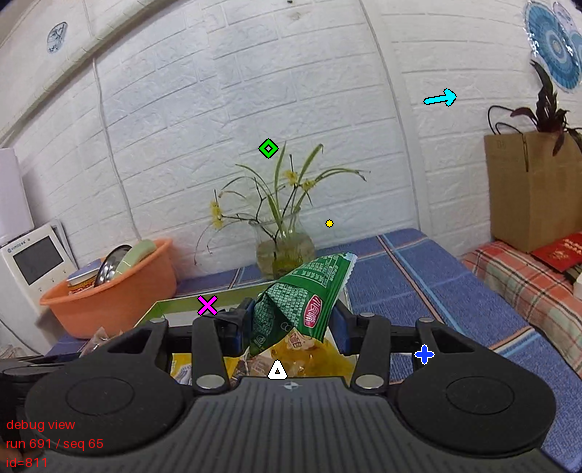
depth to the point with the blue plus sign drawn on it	6.5 cm
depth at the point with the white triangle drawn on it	22.6 cm
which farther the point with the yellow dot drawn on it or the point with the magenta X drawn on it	The point with the yellow dot drawn on it
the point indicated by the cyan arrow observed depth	46.9 cm
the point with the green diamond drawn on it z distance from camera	53.4 cm
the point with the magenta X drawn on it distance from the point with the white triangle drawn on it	16.8 cm
